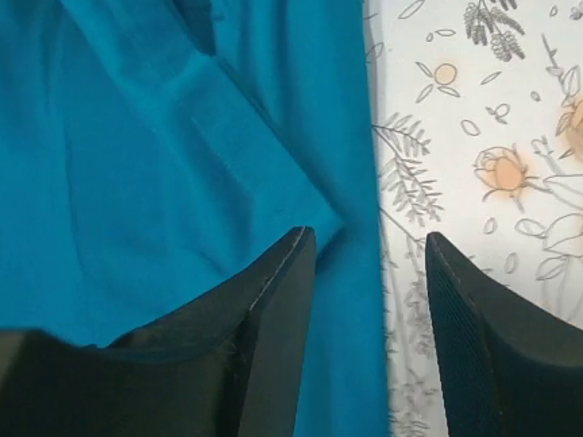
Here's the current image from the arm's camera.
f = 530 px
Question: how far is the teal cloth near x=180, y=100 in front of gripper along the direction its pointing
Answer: 7.3 centimeters.

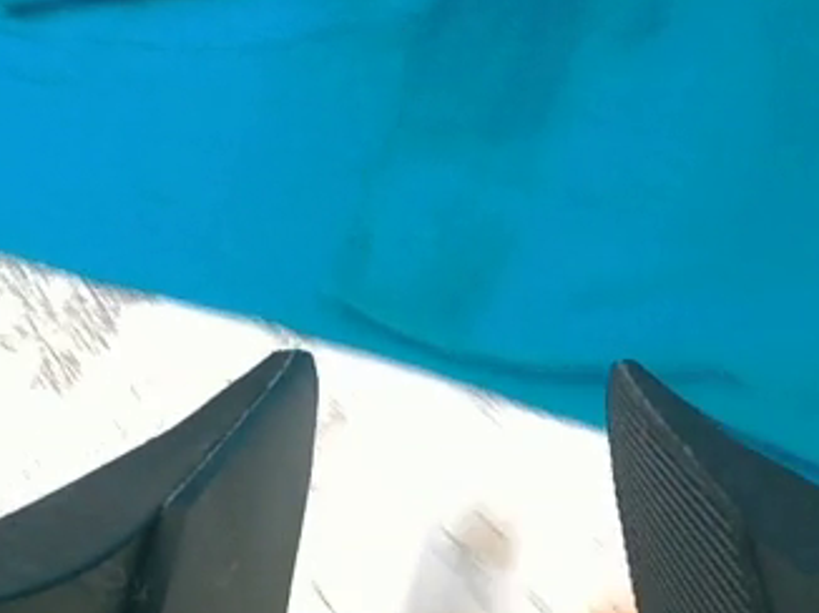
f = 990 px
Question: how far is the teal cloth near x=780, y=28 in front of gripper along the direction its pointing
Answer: 8.7 centimeters.

